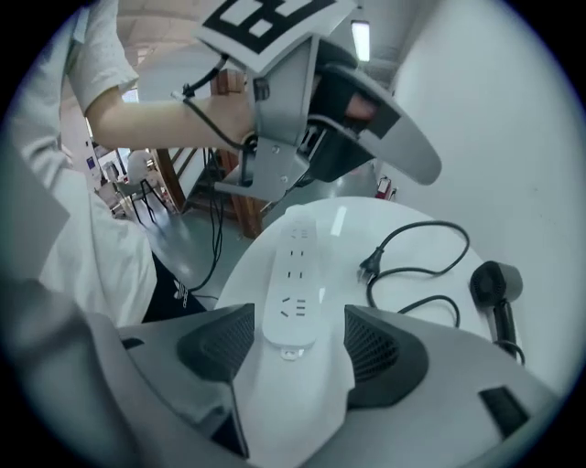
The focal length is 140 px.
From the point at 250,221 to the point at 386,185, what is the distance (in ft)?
5.124

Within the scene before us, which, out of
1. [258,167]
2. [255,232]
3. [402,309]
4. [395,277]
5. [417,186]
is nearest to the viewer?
[258,167]

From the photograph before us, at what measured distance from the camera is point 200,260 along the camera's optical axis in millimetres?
1217

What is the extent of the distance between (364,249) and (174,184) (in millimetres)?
2148

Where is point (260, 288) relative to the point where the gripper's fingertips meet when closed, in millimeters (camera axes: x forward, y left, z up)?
(64, 38, -14)

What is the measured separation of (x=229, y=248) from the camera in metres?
1.323

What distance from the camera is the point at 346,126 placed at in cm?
8.9

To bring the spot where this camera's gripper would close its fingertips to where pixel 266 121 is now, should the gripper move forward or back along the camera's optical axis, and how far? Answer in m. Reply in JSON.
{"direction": "back", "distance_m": 0.022}

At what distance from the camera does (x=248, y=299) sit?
15.9 centimetres

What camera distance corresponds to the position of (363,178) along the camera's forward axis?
8.496 ft

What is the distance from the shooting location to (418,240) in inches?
9.15

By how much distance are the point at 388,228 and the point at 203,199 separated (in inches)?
81.91

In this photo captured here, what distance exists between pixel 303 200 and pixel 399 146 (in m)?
1.896

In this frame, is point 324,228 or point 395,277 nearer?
point 395,277

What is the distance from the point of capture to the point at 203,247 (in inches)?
52.08

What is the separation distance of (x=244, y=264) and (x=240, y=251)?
120.1 centimetres

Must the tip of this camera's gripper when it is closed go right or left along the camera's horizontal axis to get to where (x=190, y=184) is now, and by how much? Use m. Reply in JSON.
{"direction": "left", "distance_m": 1.479}

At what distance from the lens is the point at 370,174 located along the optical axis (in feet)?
9.181

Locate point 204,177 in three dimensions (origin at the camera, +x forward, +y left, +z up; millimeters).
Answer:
(1766, 1356, 889)

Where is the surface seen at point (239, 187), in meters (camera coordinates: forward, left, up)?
(0.121, 0.052, 0.046)

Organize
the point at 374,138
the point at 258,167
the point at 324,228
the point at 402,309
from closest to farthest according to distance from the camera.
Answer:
the point at 374,138, the point at 258,167, the point at 402,309, the point at 324,228

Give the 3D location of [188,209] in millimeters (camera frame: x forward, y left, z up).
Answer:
(1714, 1567, 399)

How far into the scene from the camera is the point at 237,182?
4.86 inches

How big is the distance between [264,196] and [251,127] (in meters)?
0.066

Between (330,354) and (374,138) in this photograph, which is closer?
(374,138)

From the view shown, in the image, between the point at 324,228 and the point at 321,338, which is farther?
the point at 324,228

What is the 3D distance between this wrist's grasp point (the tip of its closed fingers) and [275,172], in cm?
11.0
